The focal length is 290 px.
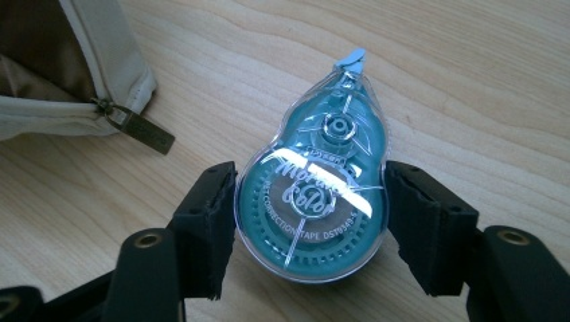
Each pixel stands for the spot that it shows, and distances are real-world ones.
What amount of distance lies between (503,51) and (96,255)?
8.24 inches

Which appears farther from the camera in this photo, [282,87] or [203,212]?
[282,87]

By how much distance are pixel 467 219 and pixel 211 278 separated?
0.060 m

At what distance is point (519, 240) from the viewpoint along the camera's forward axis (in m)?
0.063

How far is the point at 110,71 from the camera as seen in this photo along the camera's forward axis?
0.110 m

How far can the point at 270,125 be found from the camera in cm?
13.6

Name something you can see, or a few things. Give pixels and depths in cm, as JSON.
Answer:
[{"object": "teal correction tape dispenser", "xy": [312, 195], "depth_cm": 7.9}]

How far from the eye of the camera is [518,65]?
0.143 metres

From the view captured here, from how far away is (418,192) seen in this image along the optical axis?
7.6cm

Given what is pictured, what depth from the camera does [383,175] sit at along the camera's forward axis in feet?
0.297

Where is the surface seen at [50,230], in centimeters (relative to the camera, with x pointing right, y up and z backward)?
(-9.7, -2.9, -12.0)

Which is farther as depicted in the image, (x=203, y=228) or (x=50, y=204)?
(x=50, y=204)

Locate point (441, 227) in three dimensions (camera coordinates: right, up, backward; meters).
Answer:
(0.037, -0.016, -0.068)

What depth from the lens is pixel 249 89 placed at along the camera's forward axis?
5.62 inches

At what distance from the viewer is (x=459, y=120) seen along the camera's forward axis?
0.134 m

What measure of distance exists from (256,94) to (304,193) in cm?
7.7

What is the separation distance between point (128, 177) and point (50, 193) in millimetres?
34

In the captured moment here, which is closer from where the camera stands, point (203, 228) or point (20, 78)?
point (203, 228)
